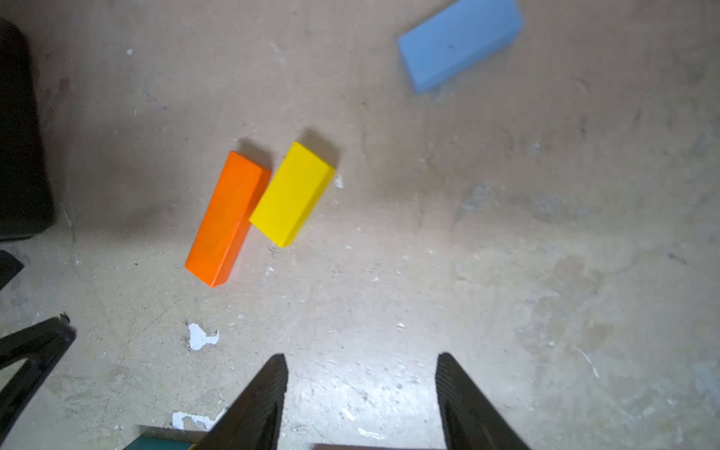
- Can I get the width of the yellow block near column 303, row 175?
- 32 mm wide.
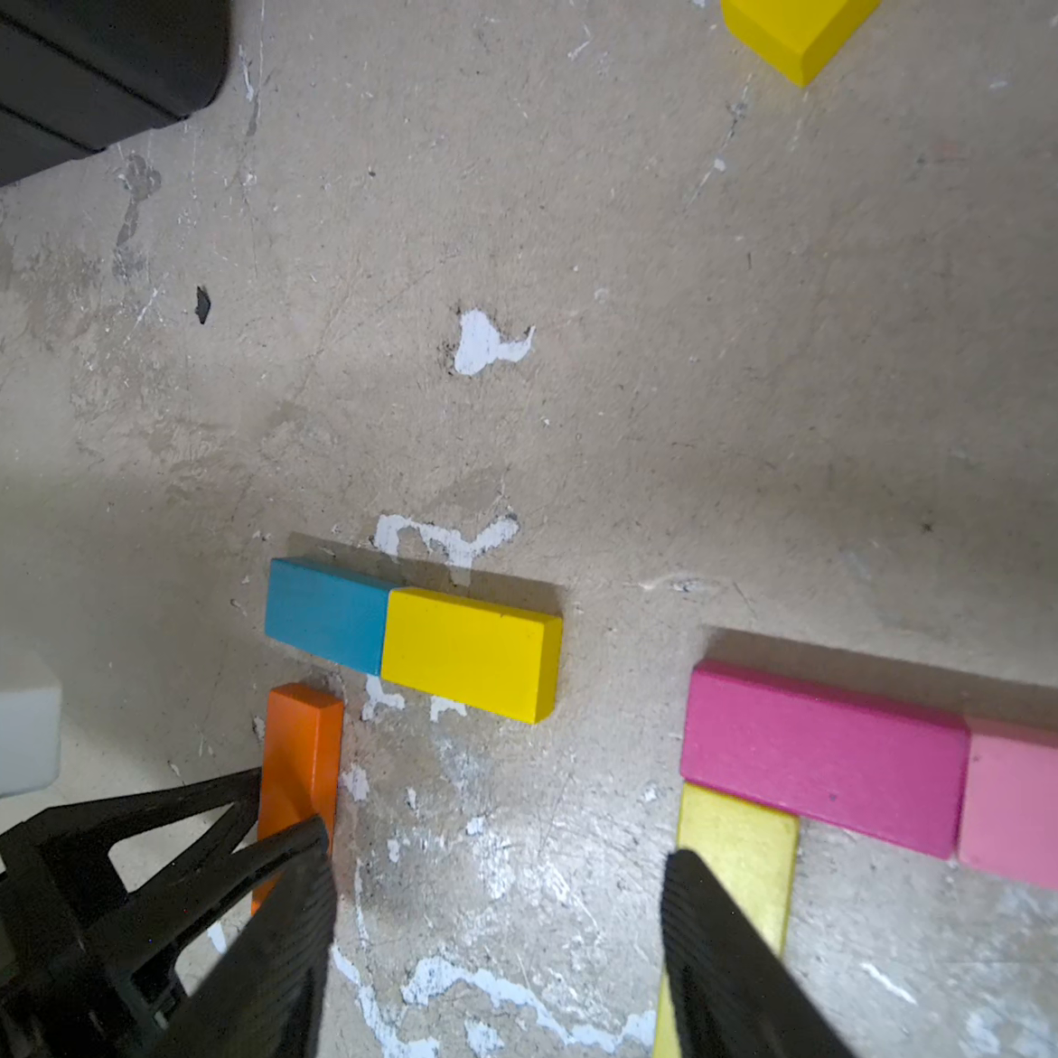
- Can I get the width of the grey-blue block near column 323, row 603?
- 32 mm wide.
